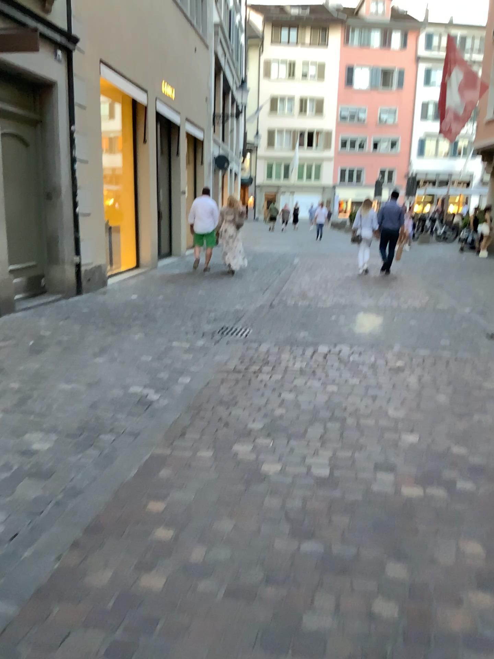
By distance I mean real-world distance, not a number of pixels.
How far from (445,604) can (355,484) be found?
868 millimetres

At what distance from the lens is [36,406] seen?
3699 millimetres

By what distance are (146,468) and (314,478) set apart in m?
0.85

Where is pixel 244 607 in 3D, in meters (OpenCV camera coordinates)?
(-0.01, 0.96, 1.84)

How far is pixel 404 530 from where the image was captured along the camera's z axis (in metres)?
2.27

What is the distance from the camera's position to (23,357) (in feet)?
15.7

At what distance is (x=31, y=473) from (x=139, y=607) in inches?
45.4

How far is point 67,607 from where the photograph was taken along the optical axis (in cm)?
183

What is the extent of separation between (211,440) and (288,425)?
0.51 metres

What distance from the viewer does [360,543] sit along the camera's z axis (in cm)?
217

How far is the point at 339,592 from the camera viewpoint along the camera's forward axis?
1.84m

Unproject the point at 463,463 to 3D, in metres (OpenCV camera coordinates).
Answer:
(1.10, 0.72, 2.79)

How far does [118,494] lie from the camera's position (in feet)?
8.31

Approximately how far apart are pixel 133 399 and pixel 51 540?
5.80 ft

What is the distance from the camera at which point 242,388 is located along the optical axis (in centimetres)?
408

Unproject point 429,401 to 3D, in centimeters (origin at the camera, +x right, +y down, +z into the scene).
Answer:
(123, 53, 366)

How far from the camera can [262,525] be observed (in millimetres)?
2270

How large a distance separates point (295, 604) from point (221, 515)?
595 mm
